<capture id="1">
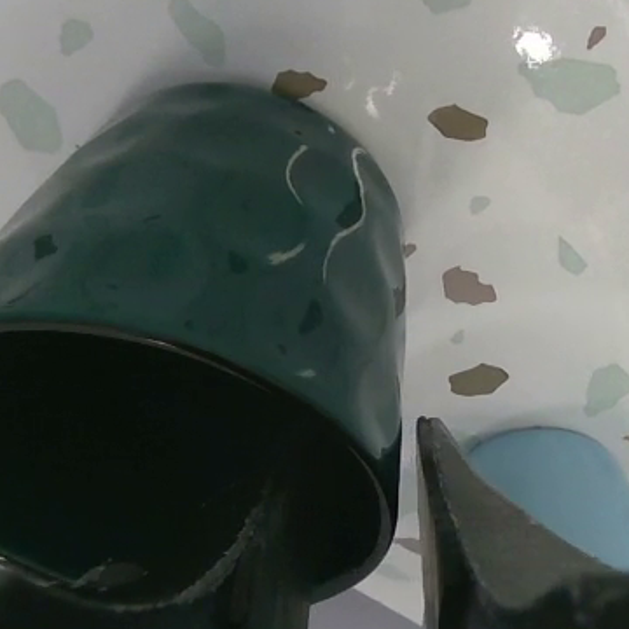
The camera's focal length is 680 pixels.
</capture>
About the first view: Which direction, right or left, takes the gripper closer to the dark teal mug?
Left
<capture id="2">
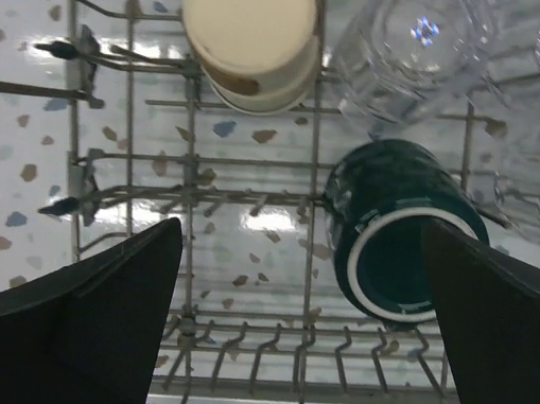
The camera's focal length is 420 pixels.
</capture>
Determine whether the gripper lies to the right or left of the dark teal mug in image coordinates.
Left
